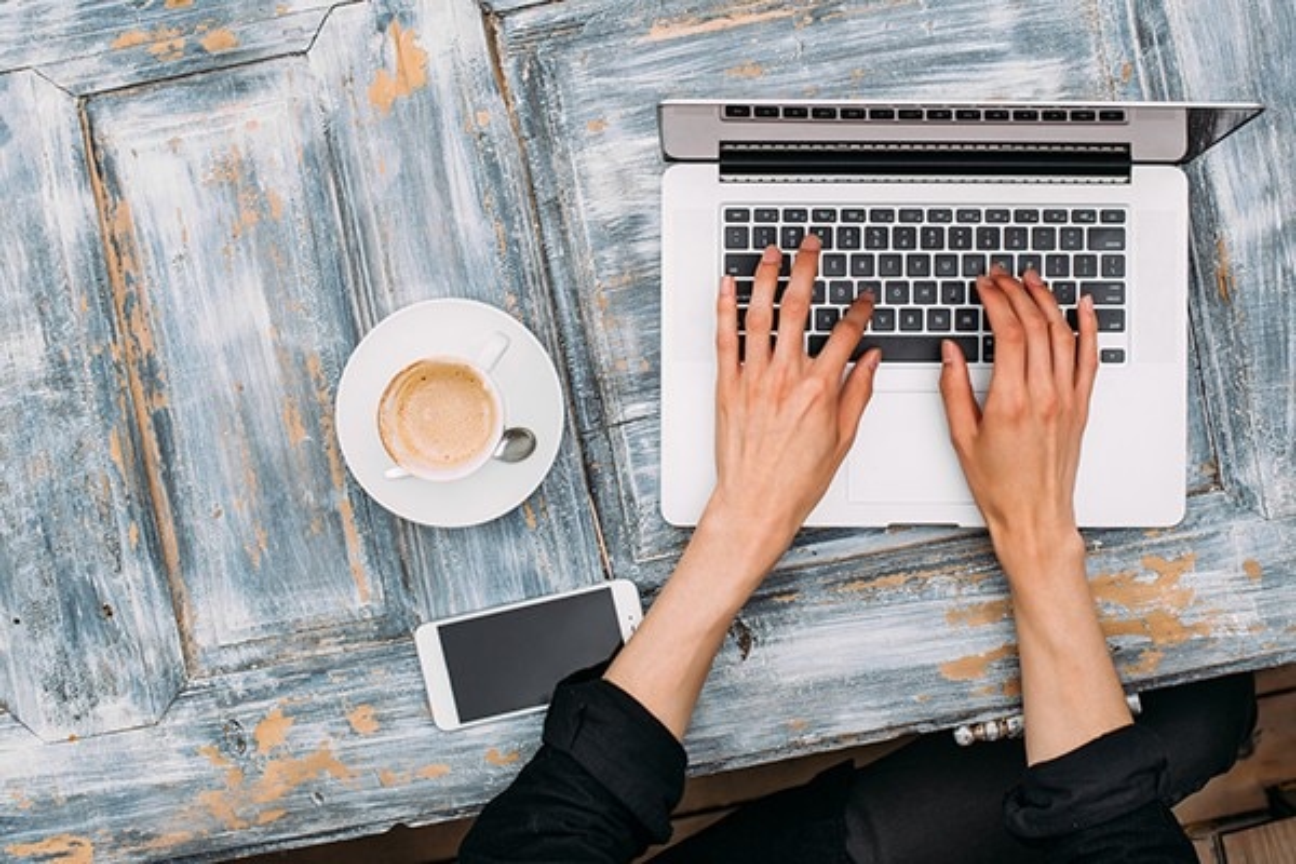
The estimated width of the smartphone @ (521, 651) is 7.3 cm.
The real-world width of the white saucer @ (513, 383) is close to 15.0 cm.
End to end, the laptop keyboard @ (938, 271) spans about 26.4 cm.
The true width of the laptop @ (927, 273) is 34.8 cm.
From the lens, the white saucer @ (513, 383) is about 117.2 cm away.
